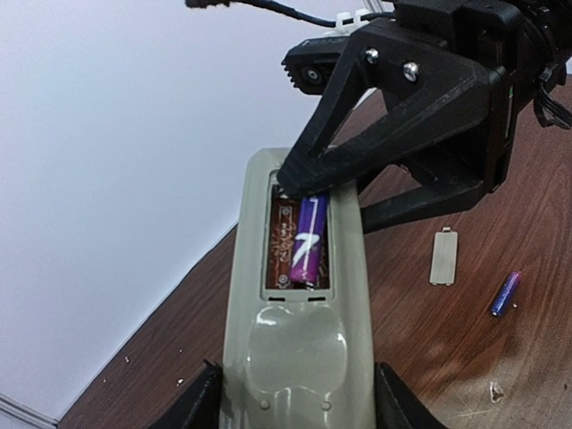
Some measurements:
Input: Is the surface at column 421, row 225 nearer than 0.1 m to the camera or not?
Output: no
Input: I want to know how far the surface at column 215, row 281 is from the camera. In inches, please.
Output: 17 in
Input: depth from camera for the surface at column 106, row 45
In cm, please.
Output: 34 cm
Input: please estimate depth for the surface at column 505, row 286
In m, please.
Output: 0.21 m
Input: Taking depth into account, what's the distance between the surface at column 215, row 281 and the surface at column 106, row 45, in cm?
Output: 40 cm
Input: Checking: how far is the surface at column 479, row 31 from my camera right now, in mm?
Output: 78 mm
